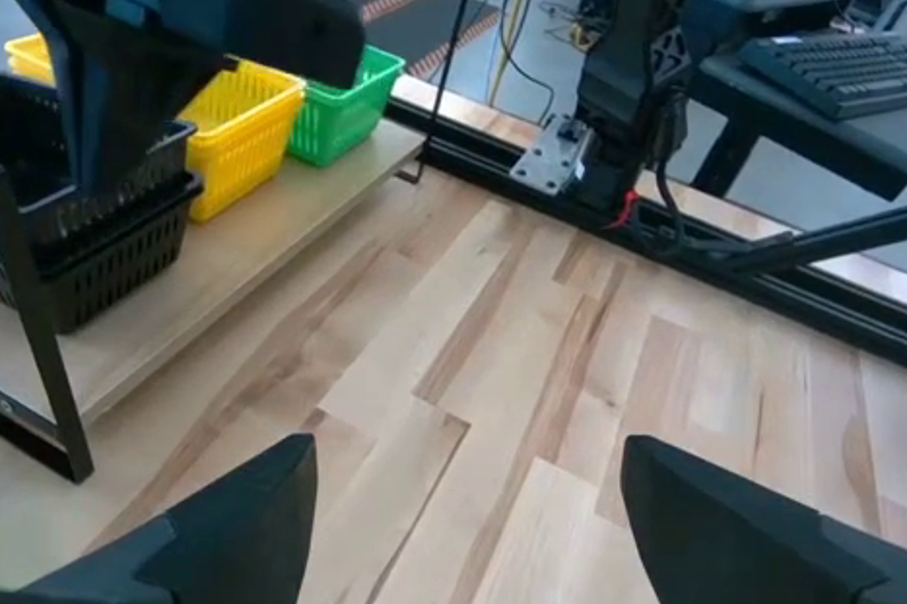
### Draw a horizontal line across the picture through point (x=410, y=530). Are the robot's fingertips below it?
No.

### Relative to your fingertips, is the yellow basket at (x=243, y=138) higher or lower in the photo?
In the photo, the yellow basket at (x=243, y=138) appears higher than the fingertips.

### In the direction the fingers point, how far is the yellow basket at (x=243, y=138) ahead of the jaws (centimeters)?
33 centimeters forward.

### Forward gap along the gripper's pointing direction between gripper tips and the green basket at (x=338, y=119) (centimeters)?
Roughly 41 centimeters.

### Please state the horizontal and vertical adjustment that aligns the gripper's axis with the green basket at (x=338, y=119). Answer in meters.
Go 0.07 meters left and 0.06 meters up.

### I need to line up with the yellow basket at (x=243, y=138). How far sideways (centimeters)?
Just about 12 centimeters left.

